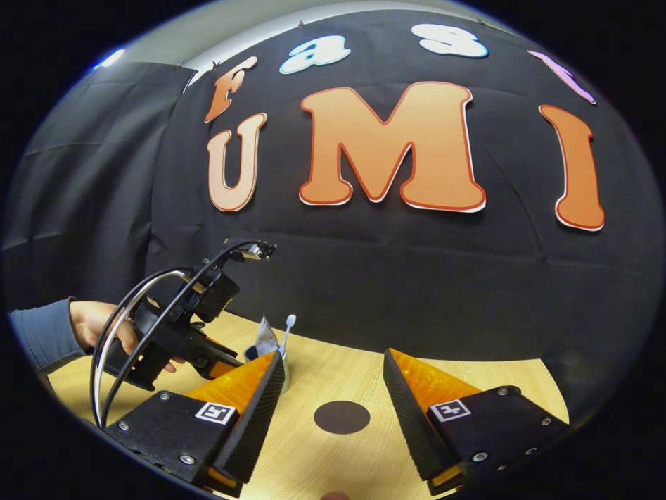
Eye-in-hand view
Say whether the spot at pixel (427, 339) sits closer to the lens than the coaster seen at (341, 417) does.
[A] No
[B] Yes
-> A
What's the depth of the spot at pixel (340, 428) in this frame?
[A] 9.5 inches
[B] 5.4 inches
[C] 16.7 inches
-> A
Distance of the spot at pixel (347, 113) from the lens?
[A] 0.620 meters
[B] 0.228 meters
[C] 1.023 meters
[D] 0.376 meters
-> D
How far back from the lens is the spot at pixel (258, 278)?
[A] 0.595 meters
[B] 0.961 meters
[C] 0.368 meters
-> A
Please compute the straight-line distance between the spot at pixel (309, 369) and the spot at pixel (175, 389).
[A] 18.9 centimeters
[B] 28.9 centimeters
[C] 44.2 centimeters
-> B
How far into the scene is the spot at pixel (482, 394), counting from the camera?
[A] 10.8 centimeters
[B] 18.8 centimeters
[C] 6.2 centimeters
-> C
